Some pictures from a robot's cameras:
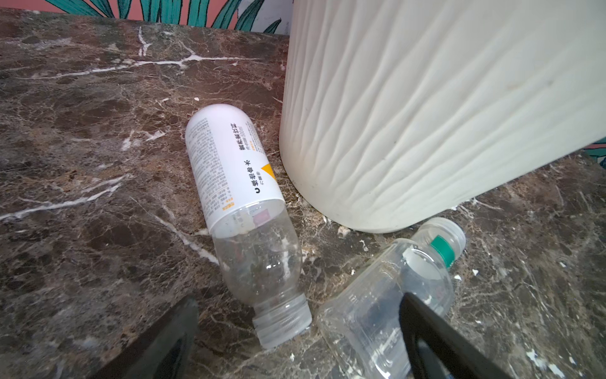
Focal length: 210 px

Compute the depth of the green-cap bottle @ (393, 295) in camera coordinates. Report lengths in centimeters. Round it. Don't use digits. Sixteen centimetres.
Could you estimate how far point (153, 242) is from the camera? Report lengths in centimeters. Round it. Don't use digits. Nineteen centimetres.
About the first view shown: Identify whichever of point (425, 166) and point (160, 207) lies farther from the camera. Point (160, 207).
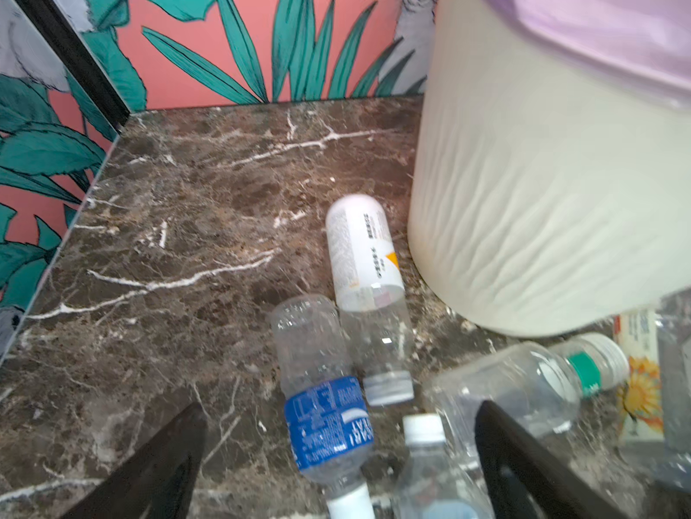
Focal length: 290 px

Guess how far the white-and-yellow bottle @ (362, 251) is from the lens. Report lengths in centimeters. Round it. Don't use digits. Twenty-seven centimetres.
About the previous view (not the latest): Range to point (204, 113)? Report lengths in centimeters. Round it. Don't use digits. Nineteen centimetres.
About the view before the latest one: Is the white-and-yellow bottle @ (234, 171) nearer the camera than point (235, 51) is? Yep.
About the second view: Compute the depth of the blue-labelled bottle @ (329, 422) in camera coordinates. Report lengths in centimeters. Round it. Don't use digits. Twenty-one centimetres.
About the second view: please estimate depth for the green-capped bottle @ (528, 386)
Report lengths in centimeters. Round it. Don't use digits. Twenty-three centimetres.
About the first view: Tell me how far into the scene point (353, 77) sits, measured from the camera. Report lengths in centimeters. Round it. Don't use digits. Twelve centimetres.
